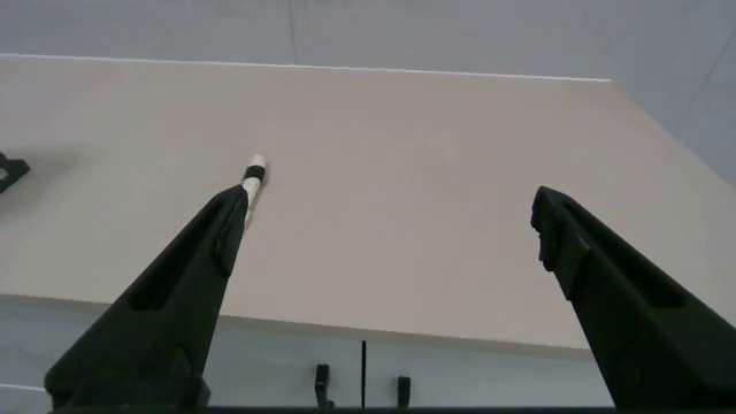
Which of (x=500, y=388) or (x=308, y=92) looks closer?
(x=500, y=388)

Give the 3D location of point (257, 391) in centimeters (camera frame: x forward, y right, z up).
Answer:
(45.2, -13.2, -22.3)

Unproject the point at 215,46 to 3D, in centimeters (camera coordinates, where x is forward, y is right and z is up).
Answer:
(77.0, -31.0, 33.3)

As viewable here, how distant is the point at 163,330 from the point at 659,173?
61.6 centimetres

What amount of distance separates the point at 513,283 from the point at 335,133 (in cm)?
31.8

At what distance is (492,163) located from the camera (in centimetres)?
50.4

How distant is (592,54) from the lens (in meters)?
0.722

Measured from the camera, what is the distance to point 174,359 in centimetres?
7.3

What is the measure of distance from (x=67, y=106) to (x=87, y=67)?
151 mm

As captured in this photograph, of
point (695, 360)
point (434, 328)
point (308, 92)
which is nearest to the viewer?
point (695, 360)

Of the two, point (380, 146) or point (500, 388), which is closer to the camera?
point (500, 388)

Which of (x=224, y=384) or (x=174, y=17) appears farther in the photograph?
(x=174, y=17)

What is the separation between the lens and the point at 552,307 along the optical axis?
0.345 metres

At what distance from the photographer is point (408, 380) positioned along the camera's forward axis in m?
0.373

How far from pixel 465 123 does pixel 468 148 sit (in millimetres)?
66

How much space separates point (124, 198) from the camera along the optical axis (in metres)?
0.447

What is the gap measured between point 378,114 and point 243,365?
15.60 inches

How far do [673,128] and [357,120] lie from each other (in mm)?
729

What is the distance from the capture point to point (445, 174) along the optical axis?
19.19 inches

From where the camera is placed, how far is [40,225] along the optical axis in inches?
16.37

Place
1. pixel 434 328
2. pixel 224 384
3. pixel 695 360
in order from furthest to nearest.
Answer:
pixel 224 384
pixel 434 328
pixel 695 360

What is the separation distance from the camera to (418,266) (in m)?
0.381

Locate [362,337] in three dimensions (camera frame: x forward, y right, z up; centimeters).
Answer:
(33.7, -0.3, -11.7)
